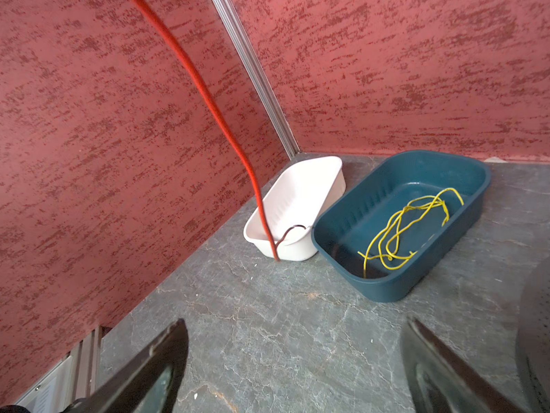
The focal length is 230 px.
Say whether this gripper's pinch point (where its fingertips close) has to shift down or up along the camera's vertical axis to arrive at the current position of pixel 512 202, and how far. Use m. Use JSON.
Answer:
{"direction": "up", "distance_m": 0.053}

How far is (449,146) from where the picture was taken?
0.438 m

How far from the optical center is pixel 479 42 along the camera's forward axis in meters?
0.308

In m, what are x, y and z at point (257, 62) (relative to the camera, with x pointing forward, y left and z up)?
(0.689, 0.050, 0.403)

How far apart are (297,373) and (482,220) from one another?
32.2 centimetres

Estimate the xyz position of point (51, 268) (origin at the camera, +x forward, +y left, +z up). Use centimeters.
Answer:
(55.4, 49.2, -12.9)

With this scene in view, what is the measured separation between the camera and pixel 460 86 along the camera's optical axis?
358 mm

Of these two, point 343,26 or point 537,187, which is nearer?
point 537,187

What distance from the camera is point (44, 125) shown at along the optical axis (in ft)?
1.645

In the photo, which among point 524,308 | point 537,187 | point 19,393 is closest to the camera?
point 524,308

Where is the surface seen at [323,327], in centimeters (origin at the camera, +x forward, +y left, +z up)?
(32.3, -6.9, -15.7)

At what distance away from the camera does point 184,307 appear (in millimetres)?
506

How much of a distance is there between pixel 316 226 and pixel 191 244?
468mm

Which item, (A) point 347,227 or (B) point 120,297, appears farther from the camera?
(B) point 120,297

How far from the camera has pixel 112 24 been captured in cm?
52.6

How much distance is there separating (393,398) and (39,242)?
2.296 ft

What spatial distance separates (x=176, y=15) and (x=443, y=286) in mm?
769

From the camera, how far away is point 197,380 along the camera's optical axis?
36.7cm

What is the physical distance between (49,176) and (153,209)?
206mm

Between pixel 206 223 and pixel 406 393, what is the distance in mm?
618

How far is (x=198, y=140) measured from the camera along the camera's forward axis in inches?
26.34

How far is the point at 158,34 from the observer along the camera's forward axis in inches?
22.53

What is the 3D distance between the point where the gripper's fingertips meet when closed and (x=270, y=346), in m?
0.287

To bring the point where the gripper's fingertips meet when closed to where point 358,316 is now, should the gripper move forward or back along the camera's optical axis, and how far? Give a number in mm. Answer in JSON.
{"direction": "forward", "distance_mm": 214}

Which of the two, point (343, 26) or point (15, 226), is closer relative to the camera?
point (343, 26)

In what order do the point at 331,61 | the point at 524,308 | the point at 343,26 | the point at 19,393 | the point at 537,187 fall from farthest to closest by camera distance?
the point at 19,393
the point at 331,61
the point at 343,26
the point at 537,187
the point at 524,308

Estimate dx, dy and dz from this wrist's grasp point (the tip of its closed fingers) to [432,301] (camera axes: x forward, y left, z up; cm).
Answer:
(18.0, -18.9, -6.1)
